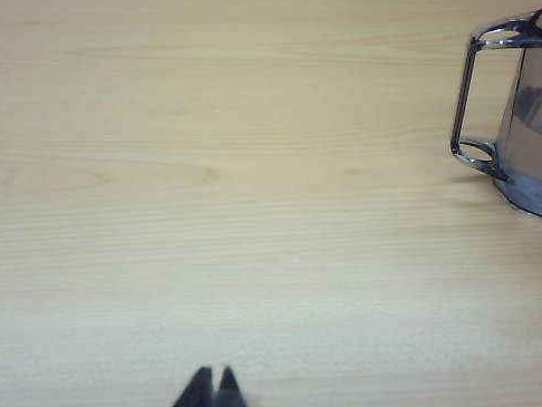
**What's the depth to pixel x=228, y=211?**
305 millimetres

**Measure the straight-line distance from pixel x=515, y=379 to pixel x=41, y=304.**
223 millimetres

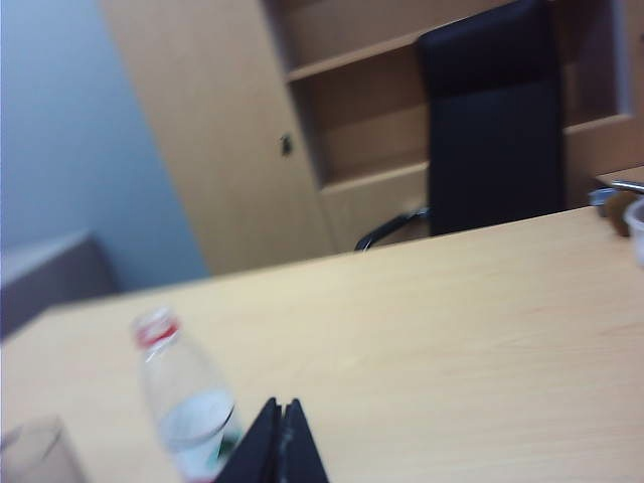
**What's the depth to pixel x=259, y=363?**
675 millimetres

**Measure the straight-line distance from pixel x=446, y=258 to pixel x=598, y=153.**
929 millimetres

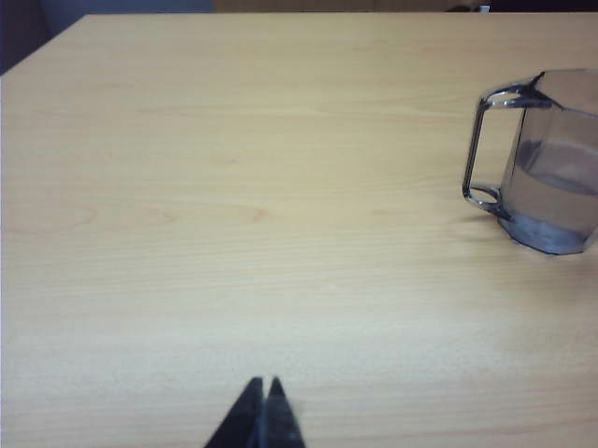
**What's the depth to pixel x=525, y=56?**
607 millimetres

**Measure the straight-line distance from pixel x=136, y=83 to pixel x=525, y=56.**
533 millimetres

